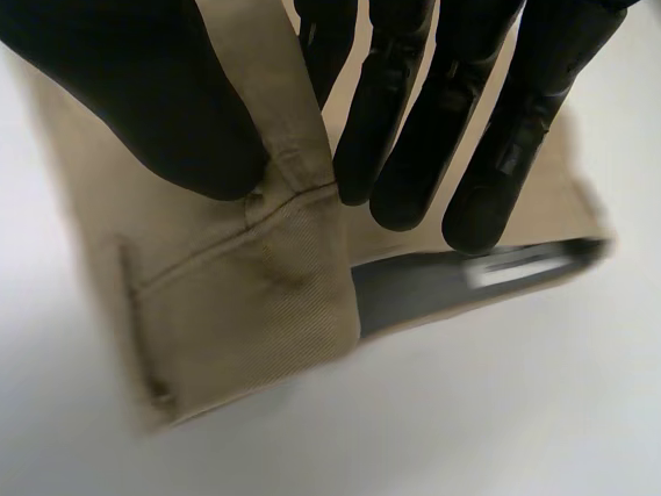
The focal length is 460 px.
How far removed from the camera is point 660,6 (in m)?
0.577

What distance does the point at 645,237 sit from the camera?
43.4 centimetres

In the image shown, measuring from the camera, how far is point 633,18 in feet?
1.801

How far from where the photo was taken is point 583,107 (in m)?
0.474

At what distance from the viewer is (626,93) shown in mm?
500

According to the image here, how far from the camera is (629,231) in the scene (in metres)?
0.431

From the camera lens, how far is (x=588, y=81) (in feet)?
1.602

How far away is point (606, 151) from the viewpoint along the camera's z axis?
462mm

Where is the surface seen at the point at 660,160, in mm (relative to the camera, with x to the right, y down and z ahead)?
(352, -93, 480)

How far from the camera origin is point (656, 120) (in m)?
0.499
